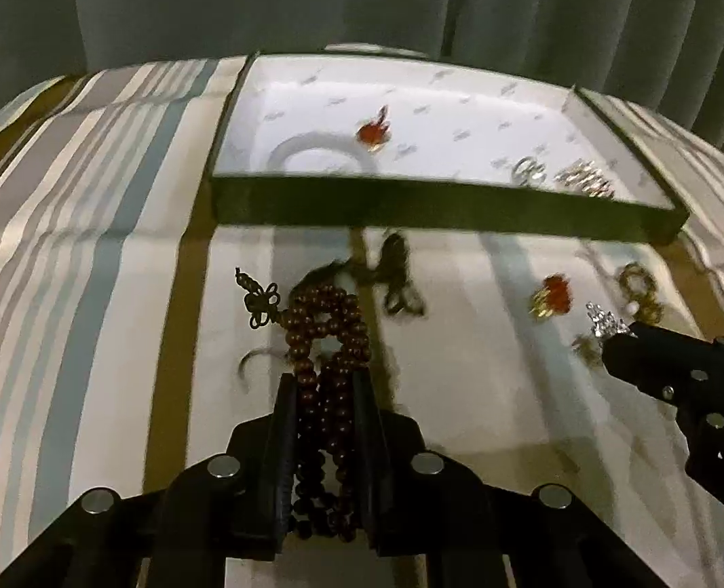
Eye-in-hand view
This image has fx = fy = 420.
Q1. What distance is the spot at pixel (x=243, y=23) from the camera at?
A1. 57.5 cm

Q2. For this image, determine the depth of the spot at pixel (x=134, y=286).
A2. 18.4 cm

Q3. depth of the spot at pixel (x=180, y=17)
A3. 54.2 cm

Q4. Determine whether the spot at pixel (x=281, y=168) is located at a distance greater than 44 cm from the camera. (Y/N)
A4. N

